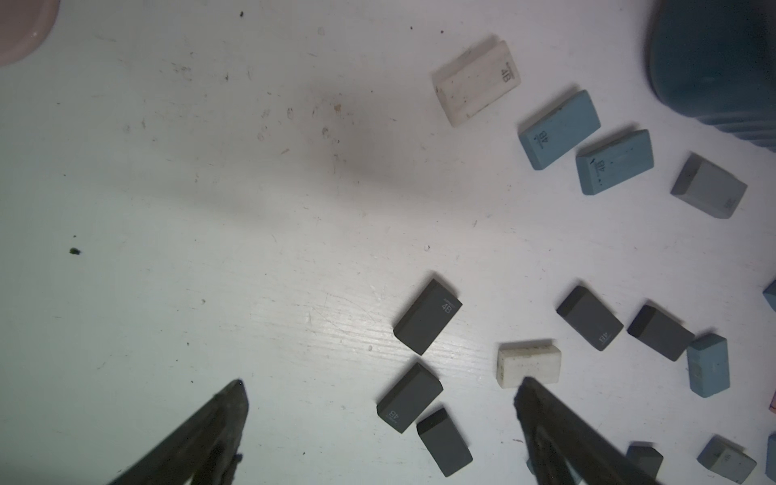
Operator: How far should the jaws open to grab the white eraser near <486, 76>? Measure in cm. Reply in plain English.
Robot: Maybe 3 cm.
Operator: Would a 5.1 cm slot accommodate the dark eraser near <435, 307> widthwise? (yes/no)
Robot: yes
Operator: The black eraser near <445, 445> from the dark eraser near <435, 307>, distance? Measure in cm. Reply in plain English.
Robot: About 10 cm.
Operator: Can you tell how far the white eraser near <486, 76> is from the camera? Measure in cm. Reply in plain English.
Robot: Estimated at 16 cm.
